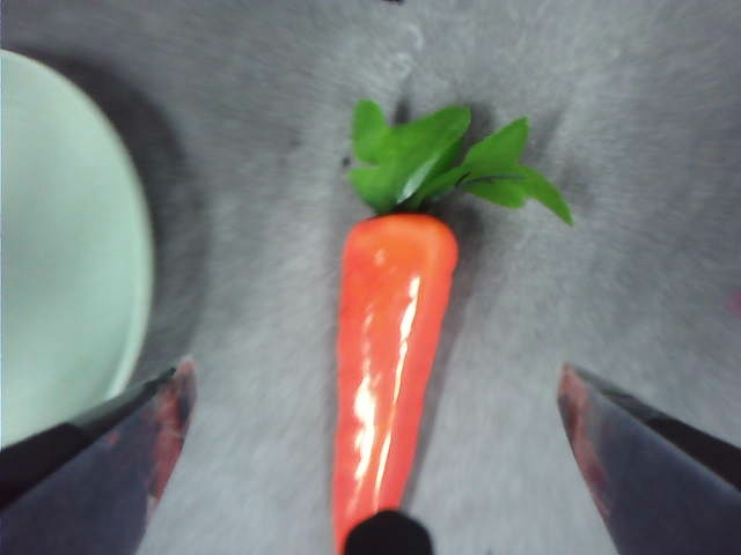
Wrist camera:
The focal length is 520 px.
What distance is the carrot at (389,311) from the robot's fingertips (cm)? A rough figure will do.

~5 cm.

